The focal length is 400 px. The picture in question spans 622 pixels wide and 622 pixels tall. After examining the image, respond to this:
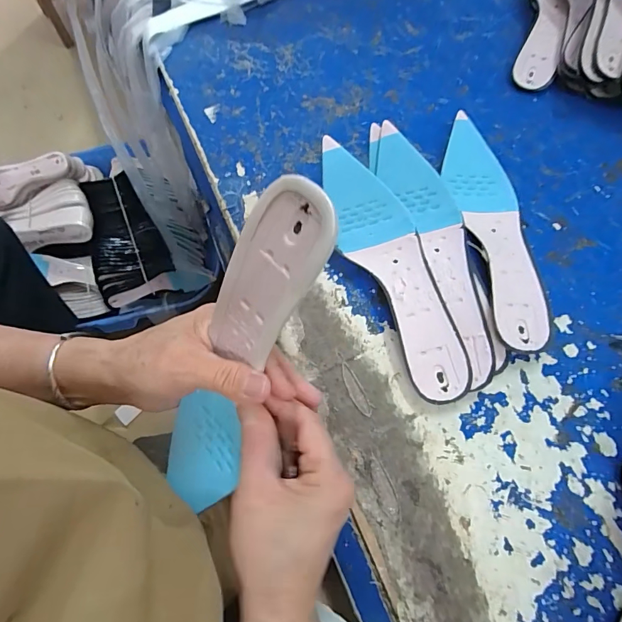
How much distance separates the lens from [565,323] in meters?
0.355

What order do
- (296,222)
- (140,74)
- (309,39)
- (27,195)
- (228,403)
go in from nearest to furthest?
1. (296,222)
2. (228,403)
3. (309,39)
4. (140,74)
5. (27,195)

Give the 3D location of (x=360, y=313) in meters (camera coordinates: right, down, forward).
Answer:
(0.046, 0.003, 0.370)

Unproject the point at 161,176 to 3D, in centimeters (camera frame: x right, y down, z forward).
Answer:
(-29.6, -26.6, 79.7)

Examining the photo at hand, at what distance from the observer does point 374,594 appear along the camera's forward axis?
0.357 meters

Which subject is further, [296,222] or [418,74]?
[418,74]

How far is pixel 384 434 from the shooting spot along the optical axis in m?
0.324

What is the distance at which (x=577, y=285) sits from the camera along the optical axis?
36.9cm

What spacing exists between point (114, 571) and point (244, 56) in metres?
0.571

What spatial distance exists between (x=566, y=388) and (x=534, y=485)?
8.6 cm

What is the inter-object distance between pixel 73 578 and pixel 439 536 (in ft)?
0.785

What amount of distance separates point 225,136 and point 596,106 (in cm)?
43.2

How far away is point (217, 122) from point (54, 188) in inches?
29.20

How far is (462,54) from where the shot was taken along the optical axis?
51.3 centimetres

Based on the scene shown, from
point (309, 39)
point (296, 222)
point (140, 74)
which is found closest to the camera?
point (296, 222)

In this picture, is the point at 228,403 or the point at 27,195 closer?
the point at 228,403

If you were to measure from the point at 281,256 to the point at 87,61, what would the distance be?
808 millimetres

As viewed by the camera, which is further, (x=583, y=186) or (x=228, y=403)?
(x=583, y=186)

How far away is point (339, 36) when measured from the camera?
542 millimetres

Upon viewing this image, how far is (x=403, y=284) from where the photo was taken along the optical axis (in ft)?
1.151

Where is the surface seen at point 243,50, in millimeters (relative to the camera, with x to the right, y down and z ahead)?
(-89, -344, 535)

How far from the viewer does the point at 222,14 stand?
55.6 cm

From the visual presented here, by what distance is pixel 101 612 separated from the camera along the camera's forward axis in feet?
0.529
